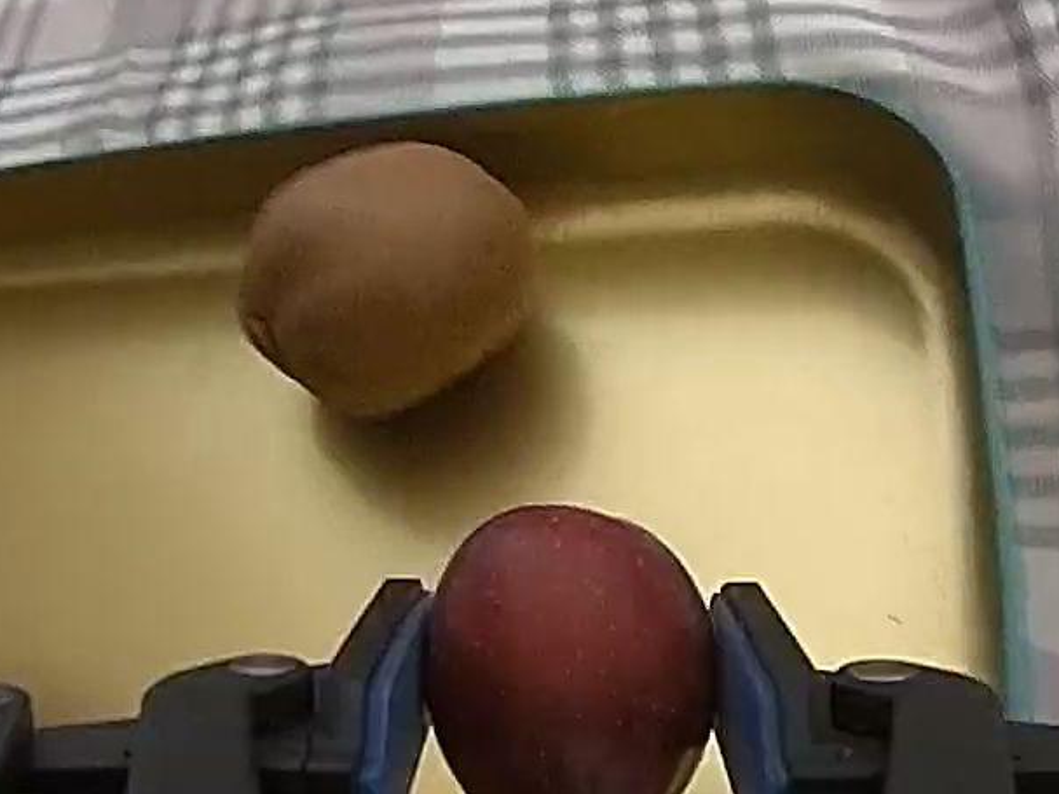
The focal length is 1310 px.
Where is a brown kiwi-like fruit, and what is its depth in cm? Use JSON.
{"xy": [386, 271], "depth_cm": 24.0}
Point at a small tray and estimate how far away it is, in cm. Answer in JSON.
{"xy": [18, 372], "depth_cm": 29.1}
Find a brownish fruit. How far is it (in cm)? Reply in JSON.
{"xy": [569, 672], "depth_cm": 11.8}
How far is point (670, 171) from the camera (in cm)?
27.4
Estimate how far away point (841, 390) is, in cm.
24.5
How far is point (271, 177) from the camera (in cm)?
28.4
